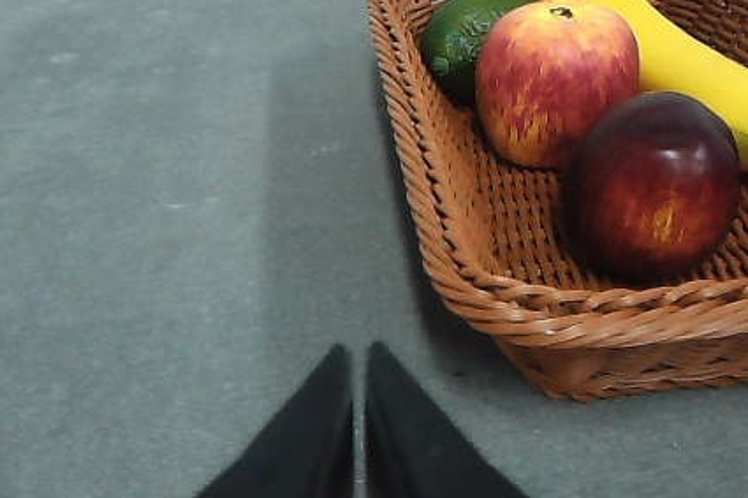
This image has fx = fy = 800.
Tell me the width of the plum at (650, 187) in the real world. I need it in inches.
2.2
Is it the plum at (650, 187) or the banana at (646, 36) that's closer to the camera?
plum
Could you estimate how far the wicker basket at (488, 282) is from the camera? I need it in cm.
21.7
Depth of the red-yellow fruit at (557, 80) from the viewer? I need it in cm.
32.1
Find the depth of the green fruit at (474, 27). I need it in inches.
15.1
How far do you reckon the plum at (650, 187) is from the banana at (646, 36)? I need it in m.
0.127
